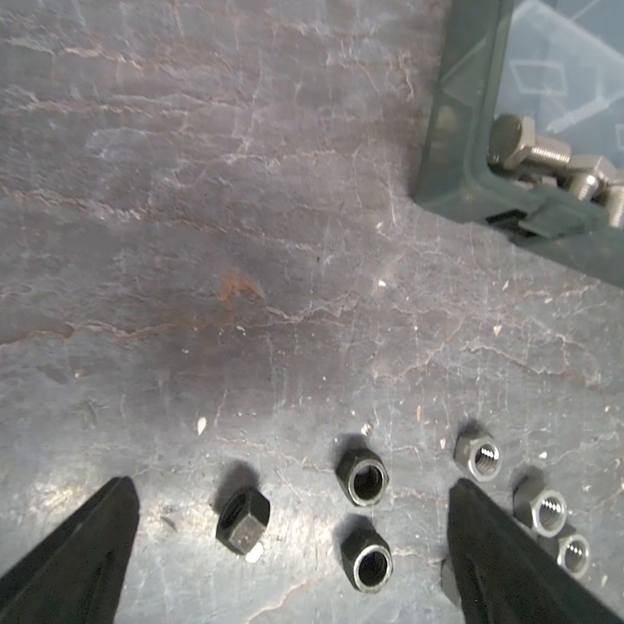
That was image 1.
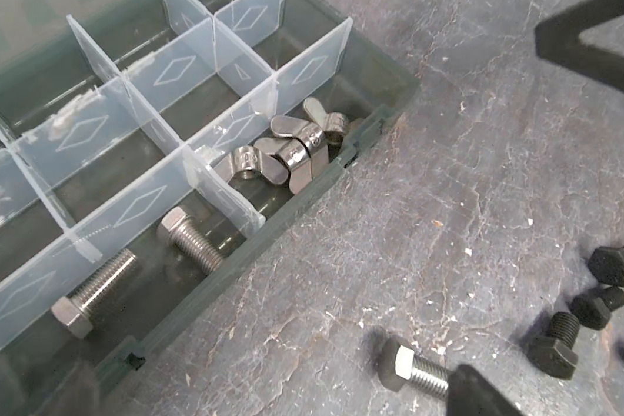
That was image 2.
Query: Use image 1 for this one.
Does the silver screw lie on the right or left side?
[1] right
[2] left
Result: [1] right
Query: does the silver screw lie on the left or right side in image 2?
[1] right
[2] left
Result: [2] left
